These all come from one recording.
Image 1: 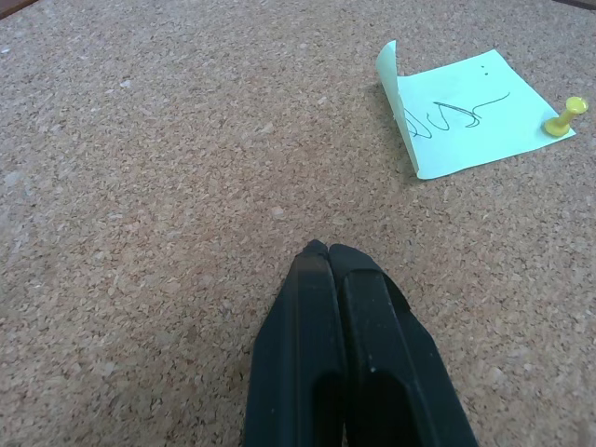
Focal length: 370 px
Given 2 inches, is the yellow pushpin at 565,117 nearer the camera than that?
Nope.
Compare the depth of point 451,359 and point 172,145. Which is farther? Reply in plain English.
I think point 172,145.
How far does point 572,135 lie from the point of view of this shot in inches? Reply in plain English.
About 5.3 inches.
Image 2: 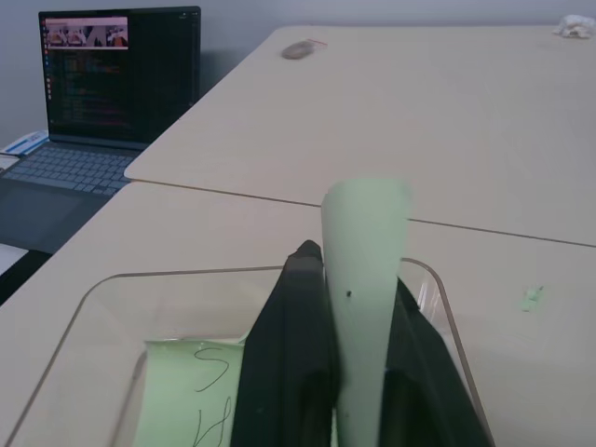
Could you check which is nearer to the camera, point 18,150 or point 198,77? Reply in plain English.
Point 198,77 is closer.
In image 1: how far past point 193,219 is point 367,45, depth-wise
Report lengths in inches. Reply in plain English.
Around 1.9 inches, I think.
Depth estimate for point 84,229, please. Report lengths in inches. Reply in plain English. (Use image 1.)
It's about 4.3 inches away.
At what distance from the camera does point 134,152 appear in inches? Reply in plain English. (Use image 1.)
Estimated at 5.0 inches.
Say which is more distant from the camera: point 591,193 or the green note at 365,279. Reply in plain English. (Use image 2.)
That would be point 591,193.
